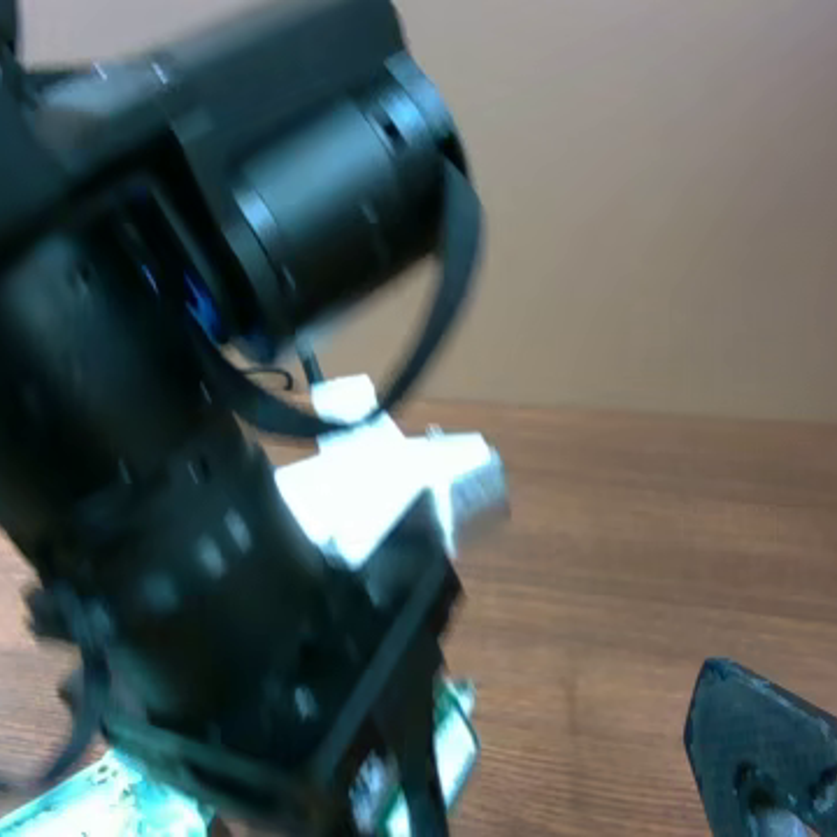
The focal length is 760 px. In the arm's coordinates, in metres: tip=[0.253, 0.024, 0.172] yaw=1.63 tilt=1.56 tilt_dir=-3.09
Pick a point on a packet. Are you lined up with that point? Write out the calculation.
Packet: pixel (112, 800)
Where the gripper would land, going straight down: below the picture
Offset right in the picture ≈ -0.073 m
Offset up in the picture ≈ 0.108 m
Picture right, in the arm's axes = (cos(yaw), sin(yaw)) = (cos(1.63), sin(1.63)) = (-0.059, 0.998)
Picture up, in the arm's axes = (-sin(yaw), cos(yaw)) = (-0.998, -0.059)
Move = offset right · picture right + offset up · picture up = -0.073 · (-0.059, 0.998) + 0.108 · (-0.998, -0.059) = (-0.103, -0.079) m
New position = tip + move = (0.253, 0.024) + (-0.103, -0.079) = (0.150, -0.055) m
Length of the move = √((-0.103)² + (-0.079)²) = 0.130 m
Lined up (within 0.02 m)? 0.130 ≥ 0.02, so no
